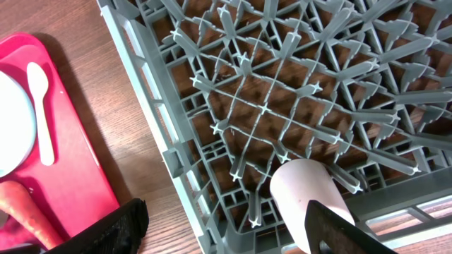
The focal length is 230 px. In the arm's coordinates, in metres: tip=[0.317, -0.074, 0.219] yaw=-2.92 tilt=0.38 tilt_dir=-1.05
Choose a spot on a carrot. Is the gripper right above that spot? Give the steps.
Carrot: at (18, 204)
Spot straight below the gripper: (243, 141)
Offset right in the image ≈ -0.346 m
Offset up in the image ≈ -0.106 m
Image right, in the arm's axes = (cos(yaw), sin(yaw)) = (cos(-2.92), sin(-2.92)) = (-0.976, -0.220)
Image up, in the arm's axes = (-sin(yaw), cos(yaw)) = (0.220, -0.976)
Move = offset right × image right + offset up × image up = -0.346 × (-0.976, -0.220) + (-0.106) × (0.220, -0.976) = (0.314, 0.180) m
Target = tip + move = (0.317, -0.074) + (0.314, 0.180) = (0.631, 0.106) m
Distance to move = √(0.314² + 0.180²) = 0.362 m
Lined up (within 0.02 m)? 0.362 ≥ 0.02, so no
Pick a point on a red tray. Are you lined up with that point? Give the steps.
Red tray: at (68, 186)
Spot straight below the gripper: (243, 141)
Offset right in the image ≈ -0.283 m
Offset up in the image ≈ -0.083 m
Image right, in the arm's axes = (cos(yaw), sin(yaw)) = (cos(-2.92), sin(-2.92)) = (-0.976, -0.220)
Image up, in the arm's axes = (-sin(yaw), cos(yaw)) = (0.220, -0.976)
Move = offset right × image right + offset up × image up = -0.283 × (-0.976, -0.220) + (-0.083) × (0.220, -0.976) = (0.258, 0.143) m
Target = tip + move = (0.317, -0.074) + (0.258, 0.143) = (0.575, 0.069) m
Distance to move = √(0.258² + 0.143²) = 0.295 m
Lined up (within 0.02 m)? 0.295 ≥ 0.02, so no
